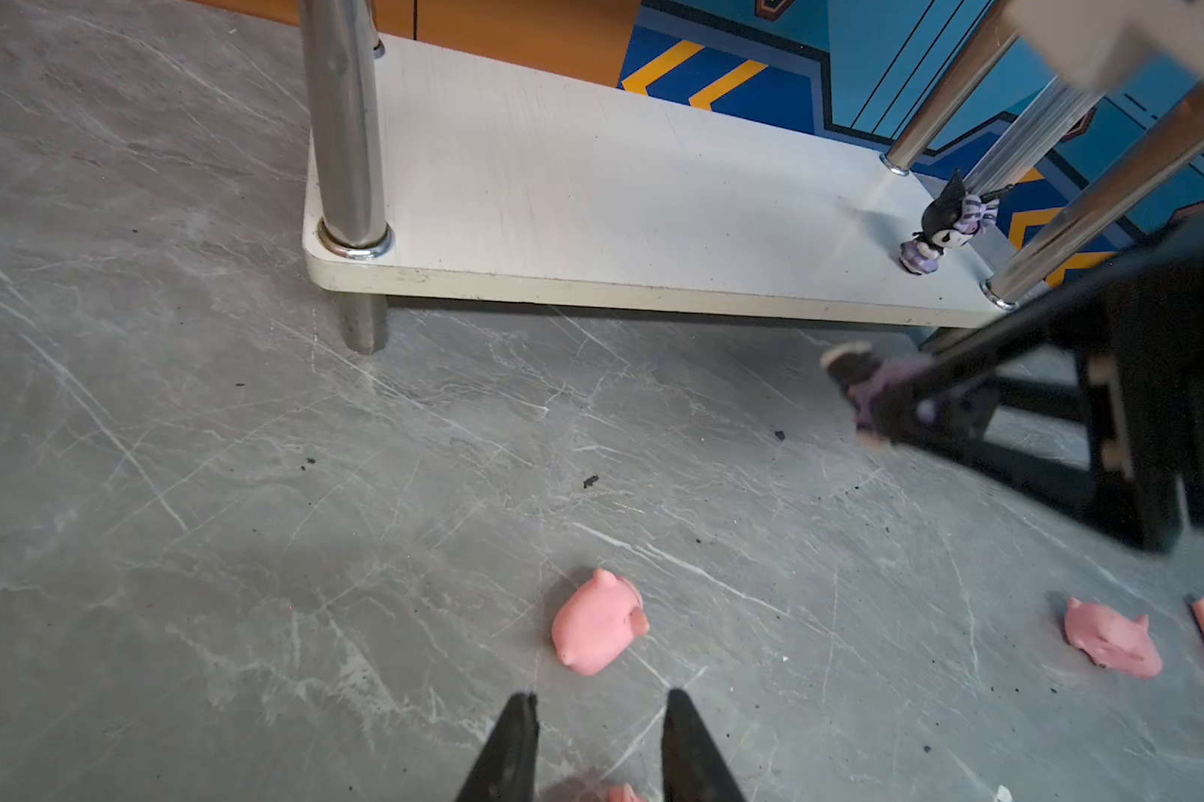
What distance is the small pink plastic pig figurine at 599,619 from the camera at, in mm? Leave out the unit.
212
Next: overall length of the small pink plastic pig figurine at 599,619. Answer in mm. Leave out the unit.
42
